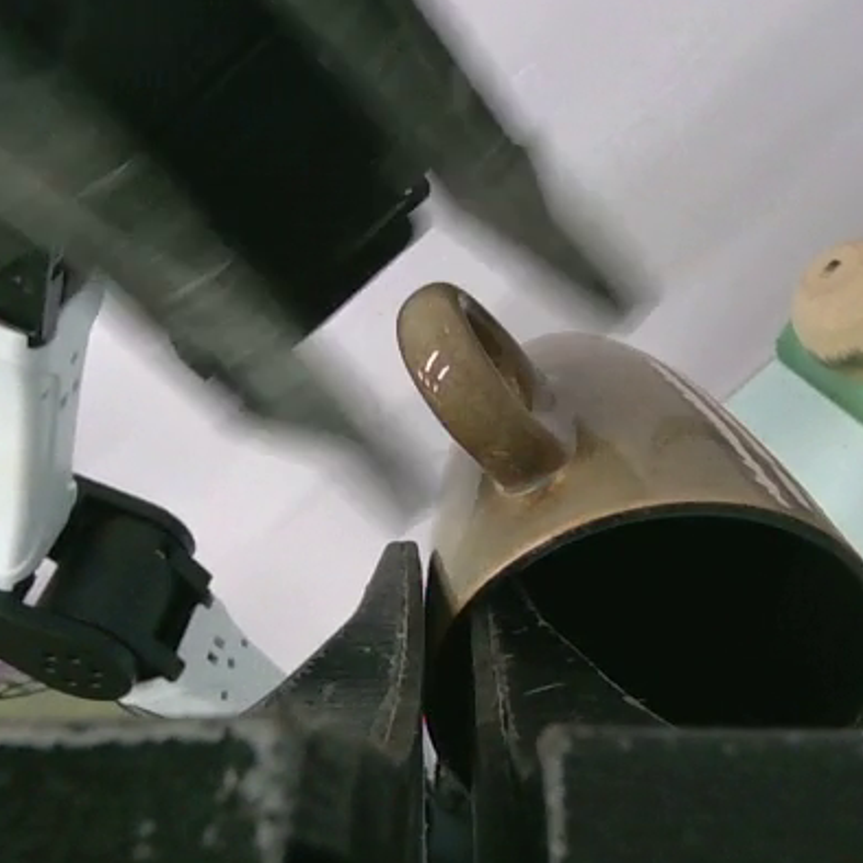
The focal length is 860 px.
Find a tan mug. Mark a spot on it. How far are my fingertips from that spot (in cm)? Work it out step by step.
Where the fingertips would meet: at (452, 558), depth ≈ 14.9 cm
Tan mug: at (603, 487), depth ≈ 11.7 cm
Ahead = object depth - fingertip depth = 11.7 - 14.9 = -3.2 cm
Right of the fingertips ≈ 2.1 cm
Down from the fingertips ≈ -1.3 cm
Distance = √(ahead² + right² + down²) = √((-3.2)² + 2.1² + (-1.3)²) = 4.0 cm
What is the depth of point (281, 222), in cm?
17.4
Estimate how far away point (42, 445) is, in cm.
35.4
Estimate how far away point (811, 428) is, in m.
0.692
